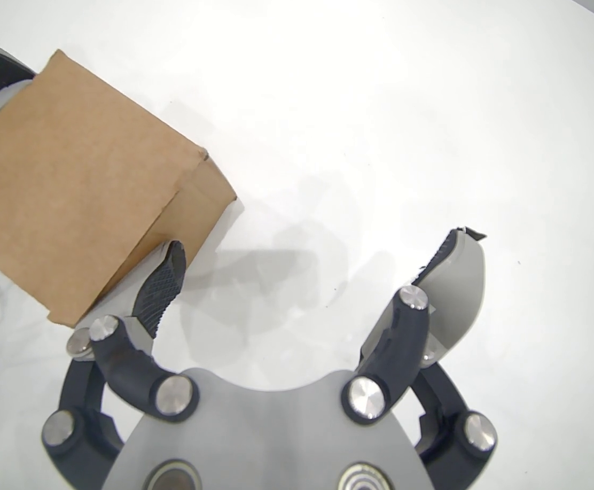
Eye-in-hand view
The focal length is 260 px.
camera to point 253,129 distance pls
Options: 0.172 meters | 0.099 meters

0.172 meters

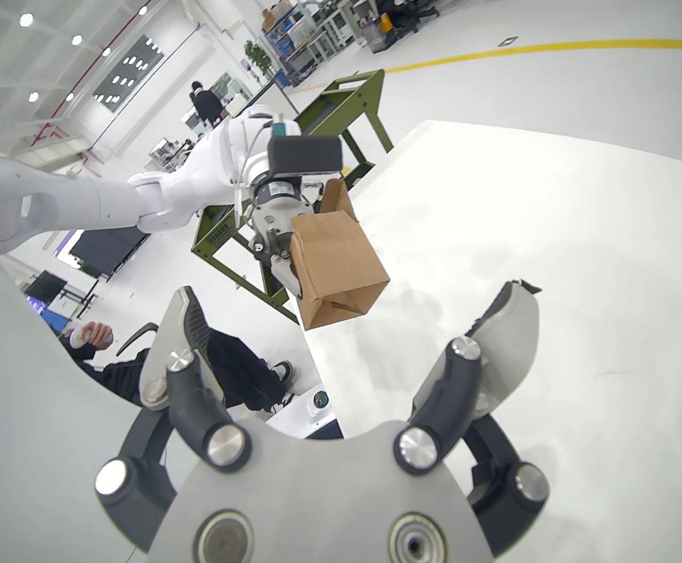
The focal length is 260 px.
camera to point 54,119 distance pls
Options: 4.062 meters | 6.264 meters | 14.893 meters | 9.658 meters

4.062 meters

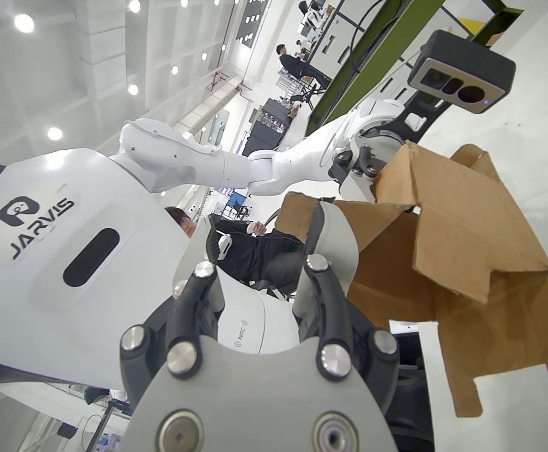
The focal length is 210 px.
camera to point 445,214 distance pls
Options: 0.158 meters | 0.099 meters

0.099 meters

